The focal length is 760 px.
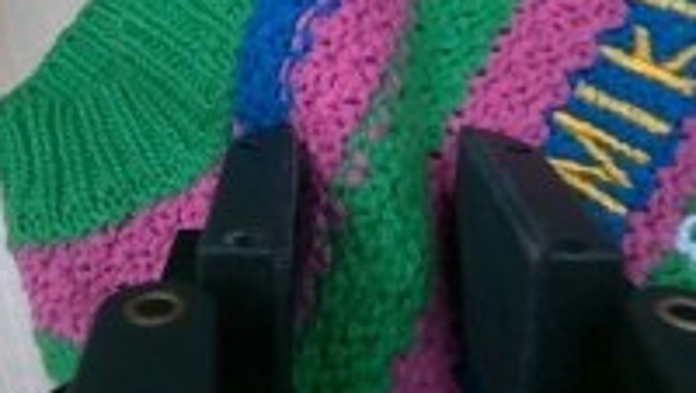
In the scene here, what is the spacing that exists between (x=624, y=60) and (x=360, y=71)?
3.4cm

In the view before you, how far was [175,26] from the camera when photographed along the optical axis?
4.56 inches

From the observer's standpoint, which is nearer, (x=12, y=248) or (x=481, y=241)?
(x=481, y=241)

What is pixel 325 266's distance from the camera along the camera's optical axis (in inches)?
3.62

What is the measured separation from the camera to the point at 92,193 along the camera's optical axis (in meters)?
0.107

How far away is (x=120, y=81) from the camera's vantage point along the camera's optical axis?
0.117 meters

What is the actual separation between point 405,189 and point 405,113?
10 mm

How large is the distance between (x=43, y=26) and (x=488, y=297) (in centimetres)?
10.2

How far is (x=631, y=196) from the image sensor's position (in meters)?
0.095

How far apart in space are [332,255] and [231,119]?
0.026m

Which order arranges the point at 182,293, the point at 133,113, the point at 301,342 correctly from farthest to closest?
the point at 133,113, the point at 301,342, the point at 182,293

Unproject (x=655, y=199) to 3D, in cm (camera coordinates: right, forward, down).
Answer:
(3.7, 9.5, 0.0)

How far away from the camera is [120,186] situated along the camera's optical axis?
0.350ft

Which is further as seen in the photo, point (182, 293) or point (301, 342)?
point (301, 342)

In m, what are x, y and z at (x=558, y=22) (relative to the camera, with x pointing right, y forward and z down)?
(0.027, 0.099, -0.023)

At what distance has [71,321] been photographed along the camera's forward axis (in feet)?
0.328

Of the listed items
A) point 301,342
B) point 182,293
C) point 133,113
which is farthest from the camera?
point 133,113

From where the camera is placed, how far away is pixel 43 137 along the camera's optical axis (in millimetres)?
115

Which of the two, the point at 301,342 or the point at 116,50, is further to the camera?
the point at 116,50

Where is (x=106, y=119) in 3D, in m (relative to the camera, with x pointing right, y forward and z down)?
(-0.037, 0.114, -0.012)

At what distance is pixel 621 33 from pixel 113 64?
76 mm

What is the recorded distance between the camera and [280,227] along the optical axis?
0.244 feet
